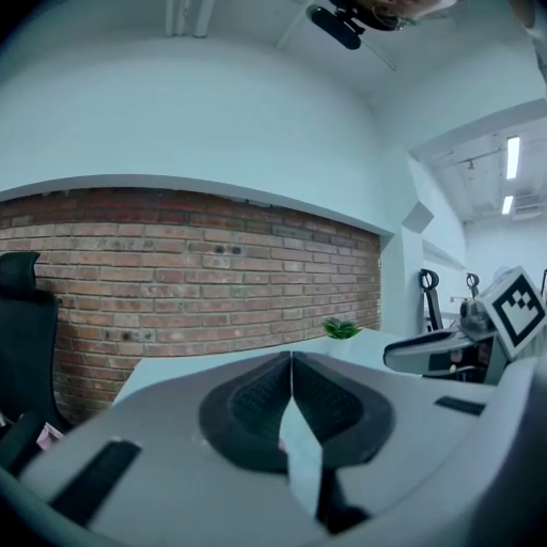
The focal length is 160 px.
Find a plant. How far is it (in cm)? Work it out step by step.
Pixel: (338, 329)
Opposite edges: (324, 326), (358, 333)
Span in pixels = √((358 - 324)² + (333 - 326)²) = 35 px
True span ≈ 13.4 cm
Depth = focal length × true span / span in pixels = 160 × 13.4 / 35 = 61.3 cm
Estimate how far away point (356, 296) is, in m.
1.003
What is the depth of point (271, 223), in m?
0.744
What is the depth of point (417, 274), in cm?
108.9
